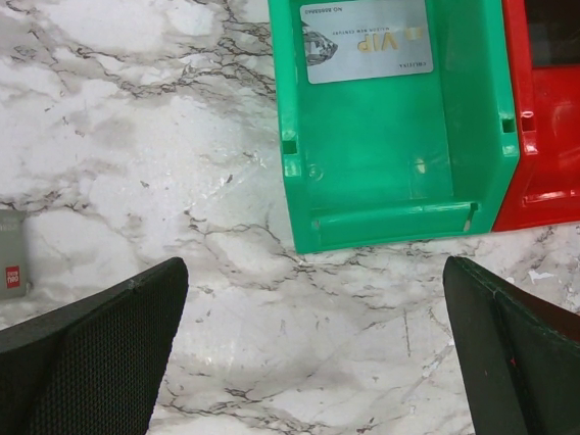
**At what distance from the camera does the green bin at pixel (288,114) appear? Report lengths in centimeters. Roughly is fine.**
About 21 centimeters.

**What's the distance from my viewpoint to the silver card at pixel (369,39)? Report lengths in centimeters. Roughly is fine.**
Somewhere near 29 centimeters.

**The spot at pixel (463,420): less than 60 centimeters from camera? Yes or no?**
yes

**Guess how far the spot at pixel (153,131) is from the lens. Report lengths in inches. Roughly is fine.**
Roughly 12 inches.

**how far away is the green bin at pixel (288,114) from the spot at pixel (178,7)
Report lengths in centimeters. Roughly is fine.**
roughly 15 centimeters

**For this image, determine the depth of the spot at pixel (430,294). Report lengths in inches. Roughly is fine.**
11 inches from the camera.

